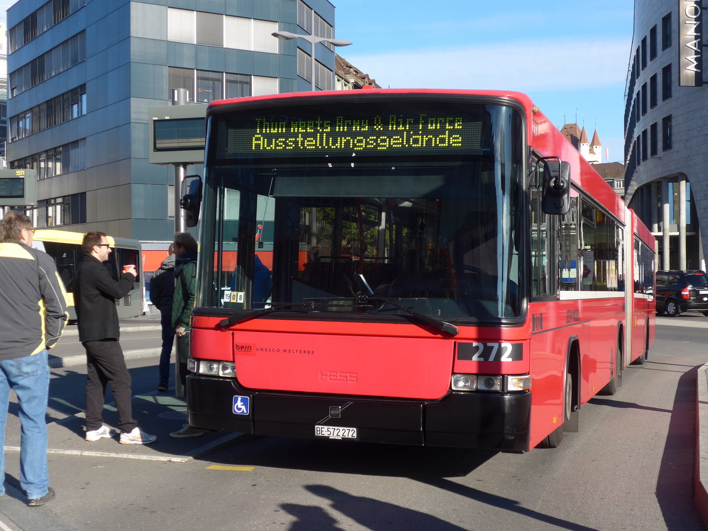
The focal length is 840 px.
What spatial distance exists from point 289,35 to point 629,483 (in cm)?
1921

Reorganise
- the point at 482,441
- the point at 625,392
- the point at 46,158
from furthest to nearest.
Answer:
the point at 46,158, the point at 625,392, the point at 482,441

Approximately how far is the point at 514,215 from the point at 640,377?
29.8 feet

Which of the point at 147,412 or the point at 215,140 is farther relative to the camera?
the point at 147,412

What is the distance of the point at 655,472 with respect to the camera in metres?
6.73

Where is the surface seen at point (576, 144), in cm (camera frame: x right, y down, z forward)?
(289, -158, 1097)

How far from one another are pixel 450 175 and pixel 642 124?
62503 mm

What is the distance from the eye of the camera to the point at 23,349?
5195 mm

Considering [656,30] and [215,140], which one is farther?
[656,30]

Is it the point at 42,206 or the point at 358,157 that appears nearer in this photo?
the point at 358,157

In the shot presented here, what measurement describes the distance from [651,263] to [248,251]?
1374 cm

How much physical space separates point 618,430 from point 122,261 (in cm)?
2429

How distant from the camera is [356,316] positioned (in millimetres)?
5809

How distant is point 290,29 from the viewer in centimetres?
4453

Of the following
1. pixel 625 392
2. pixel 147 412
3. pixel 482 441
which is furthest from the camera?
pixel 625 392

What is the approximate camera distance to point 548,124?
272 inches

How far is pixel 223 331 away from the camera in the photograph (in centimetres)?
616

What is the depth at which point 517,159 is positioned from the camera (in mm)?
5762

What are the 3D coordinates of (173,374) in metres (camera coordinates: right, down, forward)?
(-2.88, 1.75, 13.47)

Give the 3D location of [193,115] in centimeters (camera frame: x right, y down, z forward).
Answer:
(-193, -180, 1016)

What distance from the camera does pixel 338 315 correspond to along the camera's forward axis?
5.86 meters

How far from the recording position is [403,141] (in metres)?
5.93

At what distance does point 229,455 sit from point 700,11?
4059 cm
